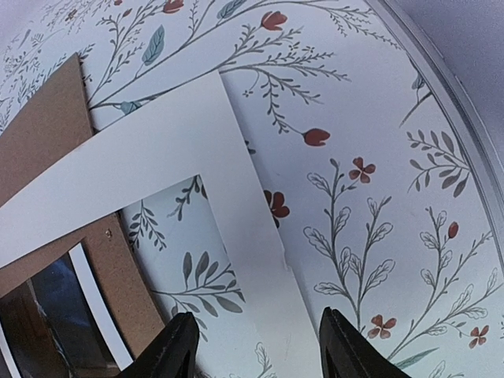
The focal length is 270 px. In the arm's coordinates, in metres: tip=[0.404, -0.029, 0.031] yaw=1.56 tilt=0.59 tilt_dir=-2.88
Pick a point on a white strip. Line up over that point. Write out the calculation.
White strip: at (98, 309)
Where the gripper would land: (266, 305)
Gap right in the picture ≈ -0.101 m
Gap up in the picture ≈ -0.013 m
Picture right, in the arm's axes = (cos(yaw), sin(yaw)) = (cos(1.56), sin(1.56)) = (0.011, 1.000)
Picture up, in the arm's axes = (-sin(yaw), cos(yaw)) = (-1.000, 0.011)
Move = gap right · picture right + gap up · picture up = -0.101 · (0.011, 1.000) + (-0.013) · (-1.000, 0.011) = (0.012, -0.101) m
New position = tip + move = (0.404, -0.029) + (0.012, -0.101) = (0.416, -0.130) m
Length of the move = √(0.012² + (-0.101)²) = 0.102 m
Lined up before the move (within 0.02 m)? 0.102 ≥ 0.02, so no
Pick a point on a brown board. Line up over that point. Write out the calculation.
Brown board: at (51, 125)
Where the gripper would land: (266, 305)
Gap right in the picture ≈ -0.154 m
Gap up in the picture ≈ 0.109 m
Picture right, in the arm's axes = (cos(yaw), sin(yaw)) = (cos(1.56), sin(1.56)) = (0.011, 1.000)
Picture up, in the arm's axes = (-sin(yaw), cos(yaw)) = (-1.000, 0.011)
Move = gap right · picture right + gap up · picture up = -0.154 · (0.011, 1.000) + 0.109 · (-1.000, 0.011) = (-0.111, -0.153) m
New position = tip + move = (0.404, -0.029) + (-0.111, -0.153) = (0.293, -0.182) m
Length of the move = √((-0.111)² + (-0.153)²) = 0.189 m
Lined up before the move (within 0.02 m)? 0.189 ≥ 0.02, so no
